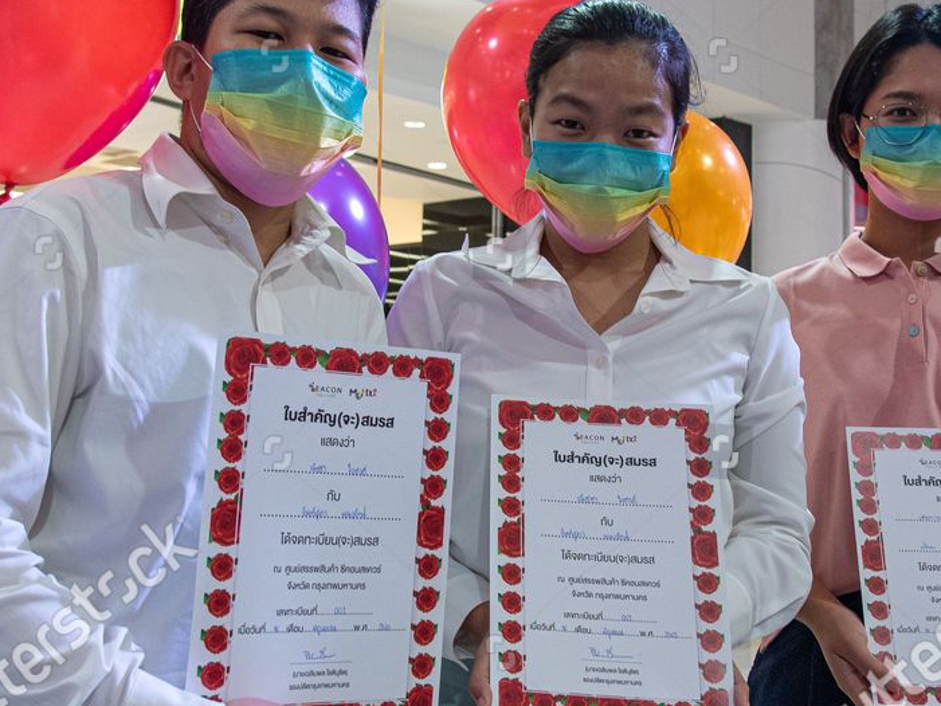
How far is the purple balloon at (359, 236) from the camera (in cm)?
261.9
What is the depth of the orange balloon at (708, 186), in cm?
313.7
